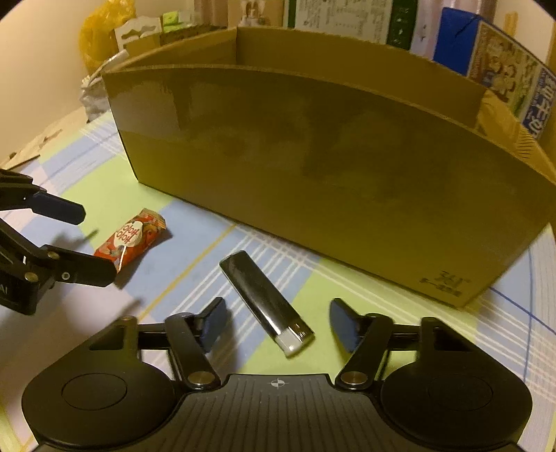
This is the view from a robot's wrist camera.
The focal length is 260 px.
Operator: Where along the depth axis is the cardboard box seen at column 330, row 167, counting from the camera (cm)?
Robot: 13.3
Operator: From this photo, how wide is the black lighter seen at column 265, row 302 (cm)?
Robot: 2.3
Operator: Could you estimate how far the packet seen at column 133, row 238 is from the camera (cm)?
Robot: 18.1
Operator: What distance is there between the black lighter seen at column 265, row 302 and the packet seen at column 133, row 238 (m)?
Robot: 0.114
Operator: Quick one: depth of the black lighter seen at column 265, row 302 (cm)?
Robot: 16.5
